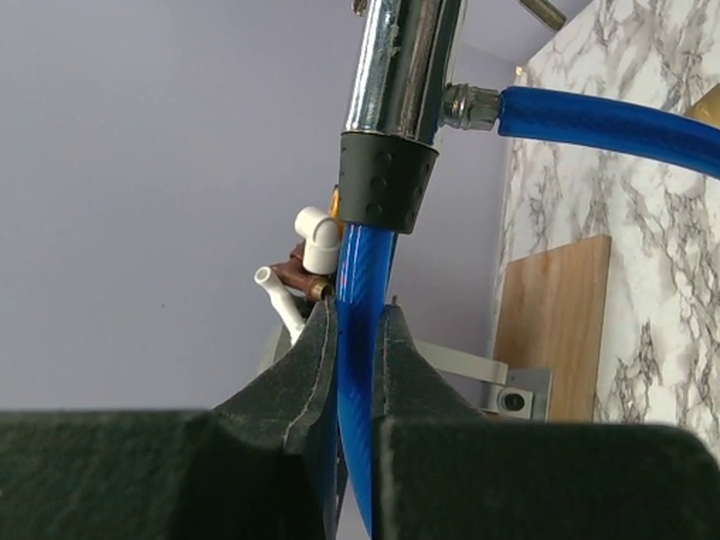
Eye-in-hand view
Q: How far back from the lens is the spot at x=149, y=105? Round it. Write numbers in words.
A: thirty-two inches
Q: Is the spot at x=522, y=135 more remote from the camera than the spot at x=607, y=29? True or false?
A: false
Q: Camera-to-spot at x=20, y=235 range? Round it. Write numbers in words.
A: twenty-nine inches
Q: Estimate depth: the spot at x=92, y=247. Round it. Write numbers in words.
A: thirty inches
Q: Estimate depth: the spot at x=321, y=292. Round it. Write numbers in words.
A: twenty-two inches
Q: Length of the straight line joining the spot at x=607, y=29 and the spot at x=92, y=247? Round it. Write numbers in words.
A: thirty-two inches
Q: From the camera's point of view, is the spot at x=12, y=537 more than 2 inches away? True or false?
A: false
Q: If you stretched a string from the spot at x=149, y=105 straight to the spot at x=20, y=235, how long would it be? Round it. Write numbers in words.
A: ten inches
